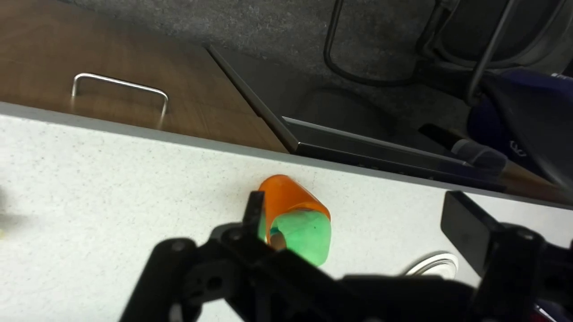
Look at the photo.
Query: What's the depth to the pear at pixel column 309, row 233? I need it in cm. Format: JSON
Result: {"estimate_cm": 33.0}
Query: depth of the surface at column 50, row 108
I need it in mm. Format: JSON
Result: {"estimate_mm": 347}
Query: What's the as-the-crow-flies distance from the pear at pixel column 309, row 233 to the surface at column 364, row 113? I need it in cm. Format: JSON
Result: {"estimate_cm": 67.6}
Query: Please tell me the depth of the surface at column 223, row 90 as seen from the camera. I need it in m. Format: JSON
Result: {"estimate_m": 0.664}
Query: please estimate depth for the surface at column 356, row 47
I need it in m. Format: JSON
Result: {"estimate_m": 1.375}
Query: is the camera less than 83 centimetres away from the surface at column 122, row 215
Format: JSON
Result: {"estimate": true}
